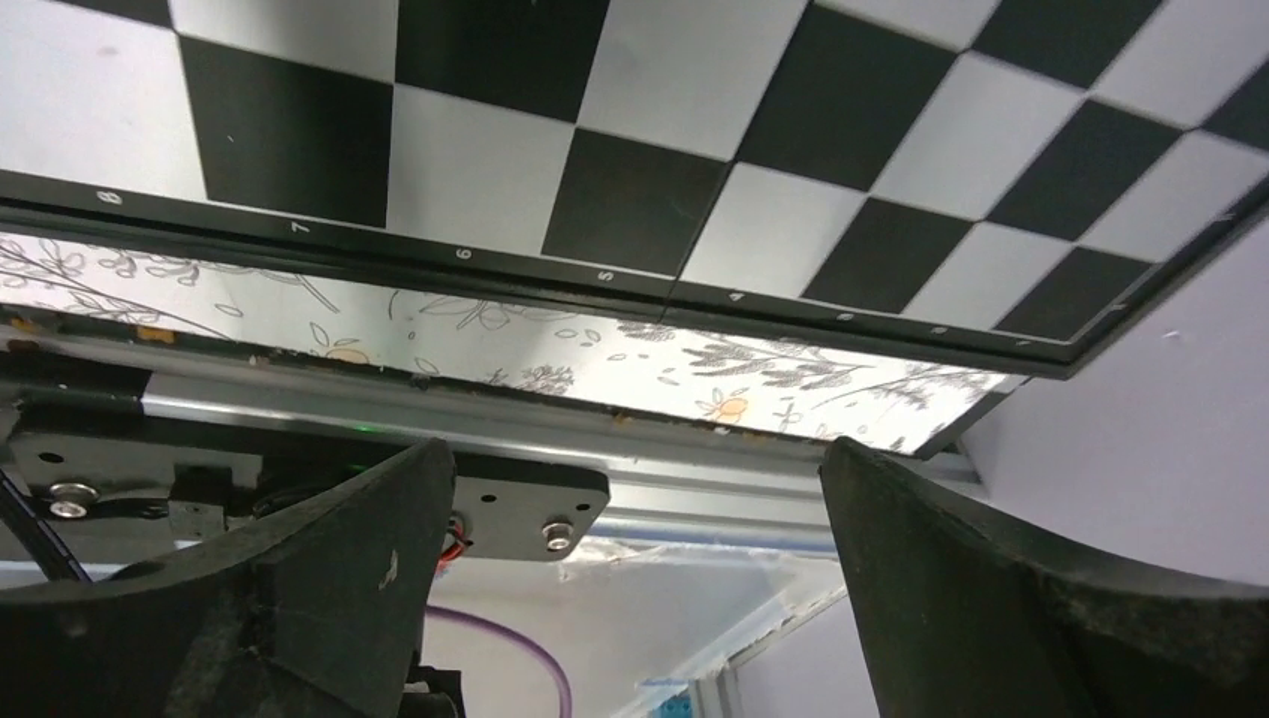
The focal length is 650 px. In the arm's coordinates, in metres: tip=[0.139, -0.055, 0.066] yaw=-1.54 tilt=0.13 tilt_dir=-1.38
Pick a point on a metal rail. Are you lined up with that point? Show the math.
Metal rail: at (720, 433)
Going straight down, the gripper lands at: (617, 315)
Gap right in the picture ≈ 0.042 m
Gap up in the picture ≈ -0.099 m
Picture right, in the arm's axes = (cos(yaw), sin(yaw)) = (cos(-1.54), sin(-1.54)) = (0.031, -1.000)
Picture up, in the arm's axes = (-sin(yaw), cos(yaw)) = (1.000, 0.031)
Move = gap right · picture right + gap up · picture up = 0.042 · (0.031, -1.000) + (-0.099) · (1.000, 0.031) = (-0.098, -0.045) m
Goal = tip + move = (0.139, -0.055) + (-0.098, -0.045) = (0.041, -0.100) m
Length of the move = √((-0.098)² + (-0.045)²) = 0.108 m
Lined up (within 0.02 m)? 0.108 ≥ 0.02, so no
